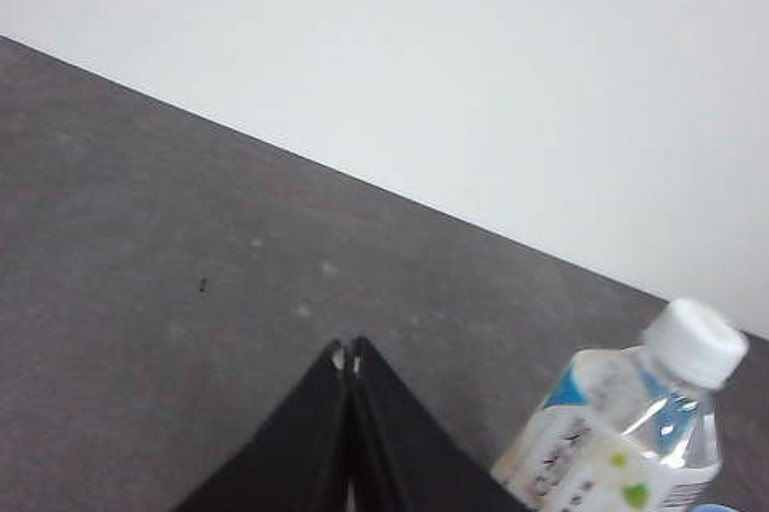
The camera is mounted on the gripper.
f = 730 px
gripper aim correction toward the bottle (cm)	right: 9.4 and down: 11.1
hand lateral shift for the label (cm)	right: 8.5
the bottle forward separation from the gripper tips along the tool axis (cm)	10.7
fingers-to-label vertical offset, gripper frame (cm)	down: 12.3
